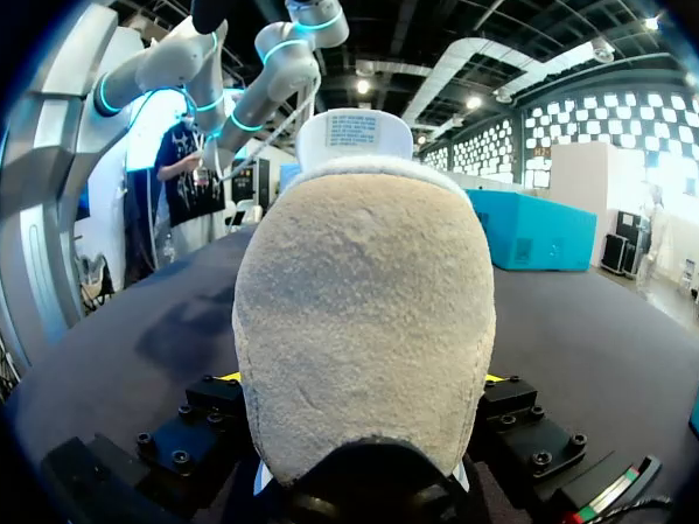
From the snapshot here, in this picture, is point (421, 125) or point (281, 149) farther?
point (421, 125)

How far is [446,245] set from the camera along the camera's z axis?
0.054 m

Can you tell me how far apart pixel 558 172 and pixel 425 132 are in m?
4.205

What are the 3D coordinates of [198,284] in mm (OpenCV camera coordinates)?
(-217, 29, 305)

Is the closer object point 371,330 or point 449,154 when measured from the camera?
point 371,330

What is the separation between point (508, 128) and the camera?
488.7 centimetres

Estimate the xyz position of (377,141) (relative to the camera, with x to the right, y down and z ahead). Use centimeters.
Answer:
(1.7, -7.6, 14.2)

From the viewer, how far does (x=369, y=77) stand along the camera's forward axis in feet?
16.539

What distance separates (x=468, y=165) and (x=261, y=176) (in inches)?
228.63

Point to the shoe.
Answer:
(364, 340)

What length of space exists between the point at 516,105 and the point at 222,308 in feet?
24.551

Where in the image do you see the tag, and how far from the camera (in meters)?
(355, 131), 0.138 meters

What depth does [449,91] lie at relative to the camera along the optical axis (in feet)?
15.631

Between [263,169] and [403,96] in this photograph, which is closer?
[263,169]

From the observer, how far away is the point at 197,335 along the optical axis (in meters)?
0.187

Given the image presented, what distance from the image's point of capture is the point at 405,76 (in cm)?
472.0

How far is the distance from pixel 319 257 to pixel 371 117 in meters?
0.122

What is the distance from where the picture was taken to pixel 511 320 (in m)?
0.214

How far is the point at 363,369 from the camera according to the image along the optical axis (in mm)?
50
